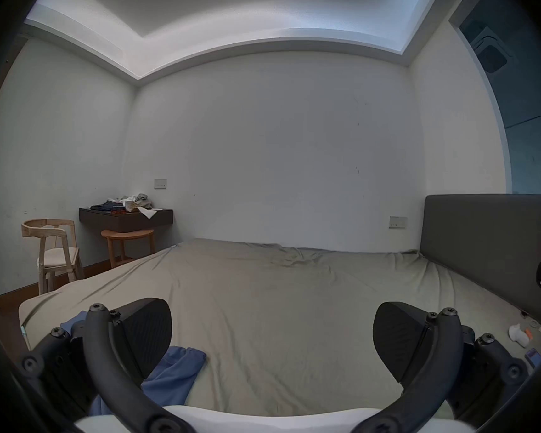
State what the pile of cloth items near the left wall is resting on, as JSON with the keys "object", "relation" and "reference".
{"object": "pile of cloth items", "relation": "on", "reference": "dark brown wall-mounted desk"}
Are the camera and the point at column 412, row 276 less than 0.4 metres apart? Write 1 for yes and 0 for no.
0
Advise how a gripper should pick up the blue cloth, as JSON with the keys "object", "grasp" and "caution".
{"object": "blue cloth", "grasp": "pinch a raised fold or edge of the fabric and lift slowly", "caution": "avoid catching the sheet underneath"}
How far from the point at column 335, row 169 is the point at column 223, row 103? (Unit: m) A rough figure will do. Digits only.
1.2
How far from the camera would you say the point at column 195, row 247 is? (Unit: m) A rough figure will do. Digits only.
1.3
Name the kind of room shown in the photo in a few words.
a bedroom
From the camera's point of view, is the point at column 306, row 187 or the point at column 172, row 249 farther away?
point at column 306, row 187
